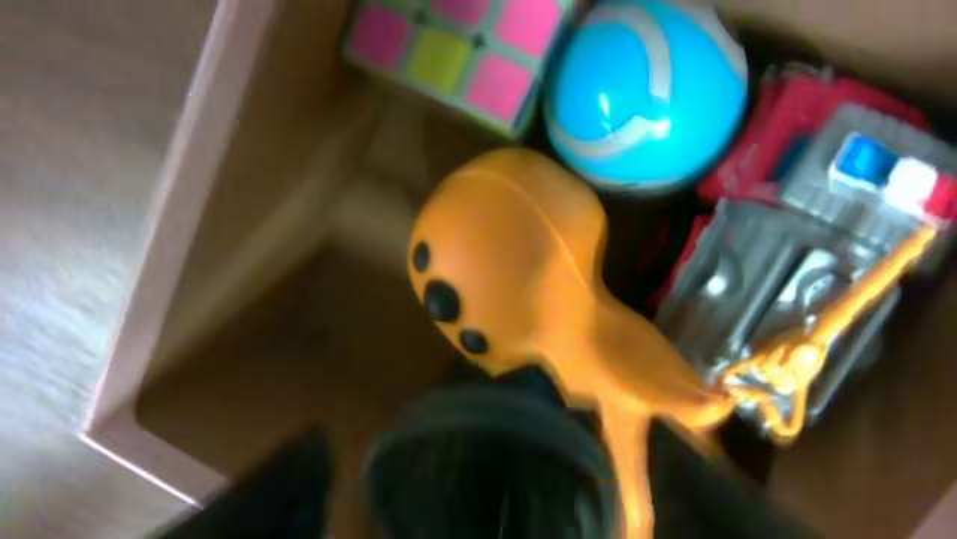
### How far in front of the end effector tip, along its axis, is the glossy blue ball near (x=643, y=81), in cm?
It's 6.6 cm.

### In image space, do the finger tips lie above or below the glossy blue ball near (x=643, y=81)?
The finger tips appear below the glossy blue ball near (x=643, y=81) in the picture.

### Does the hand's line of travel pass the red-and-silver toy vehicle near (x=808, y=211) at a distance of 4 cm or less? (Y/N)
N

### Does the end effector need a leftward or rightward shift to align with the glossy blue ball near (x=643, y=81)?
Right, judging by the image.

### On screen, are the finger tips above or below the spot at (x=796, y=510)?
The finger tips appear above the spot at (x=796, y=510) in the image.

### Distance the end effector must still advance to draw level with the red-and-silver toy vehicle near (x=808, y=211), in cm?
4.3 cm more.

